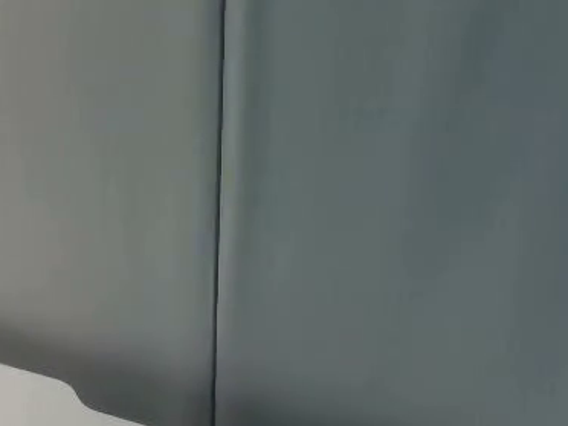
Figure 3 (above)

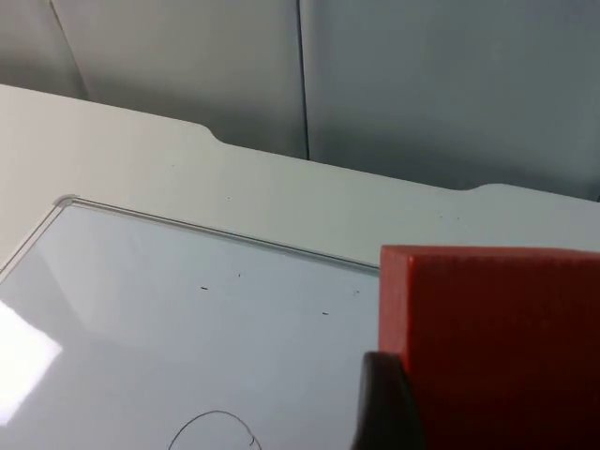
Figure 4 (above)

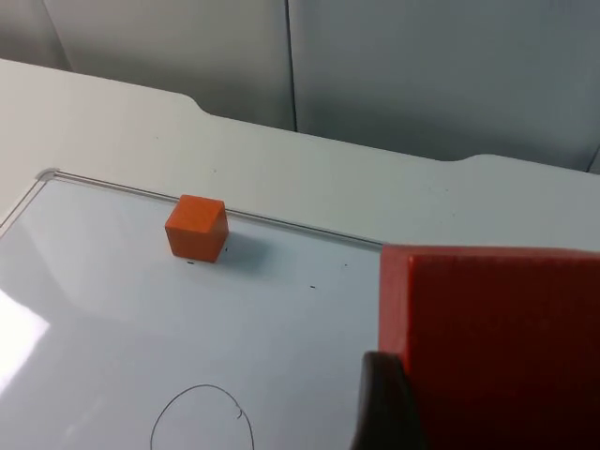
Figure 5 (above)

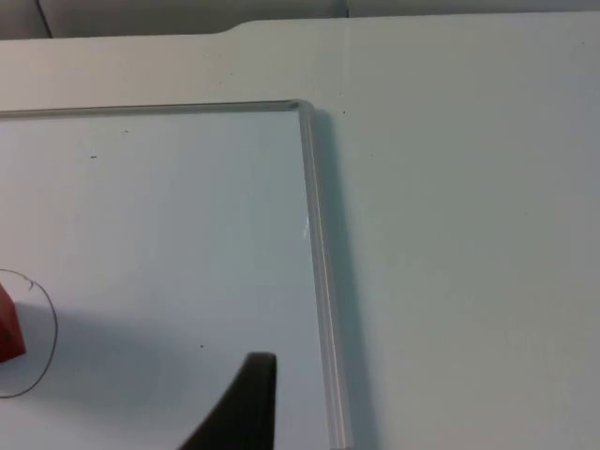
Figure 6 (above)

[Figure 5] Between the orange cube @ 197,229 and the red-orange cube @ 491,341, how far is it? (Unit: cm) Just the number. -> 51
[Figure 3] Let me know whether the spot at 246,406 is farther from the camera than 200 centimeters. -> No
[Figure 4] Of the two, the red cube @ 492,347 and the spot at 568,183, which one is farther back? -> spot at 568,183
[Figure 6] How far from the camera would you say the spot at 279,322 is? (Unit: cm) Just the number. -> 44
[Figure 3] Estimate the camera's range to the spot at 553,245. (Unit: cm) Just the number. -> 73
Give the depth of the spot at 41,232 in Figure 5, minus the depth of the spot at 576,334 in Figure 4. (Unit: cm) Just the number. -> 57
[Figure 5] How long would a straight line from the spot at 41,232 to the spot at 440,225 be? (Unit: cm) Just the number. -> 46
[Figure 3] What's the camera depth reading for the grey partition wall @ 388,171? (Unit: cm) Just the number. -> 75
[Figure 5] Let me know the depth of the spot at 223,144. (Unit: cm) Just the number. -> 76
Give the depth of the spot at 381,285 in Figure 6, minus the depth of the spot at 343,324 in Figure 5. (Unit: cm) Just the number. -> -11
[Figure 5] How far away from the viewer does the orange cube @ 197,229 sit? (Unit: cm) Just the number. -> 59
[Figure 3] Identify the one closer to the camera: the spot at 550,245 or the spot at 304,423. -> spot at 550,245
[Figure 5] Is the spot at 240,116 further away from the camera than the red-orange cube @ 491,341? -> Yes
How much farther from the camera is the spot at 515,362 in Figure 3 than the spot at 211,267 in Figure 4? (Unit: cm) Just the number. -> 13
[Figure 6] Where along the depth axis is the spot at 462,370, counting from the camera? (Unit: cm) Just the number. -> 41
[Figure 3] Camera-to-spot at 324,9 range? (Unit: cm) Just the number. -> 72
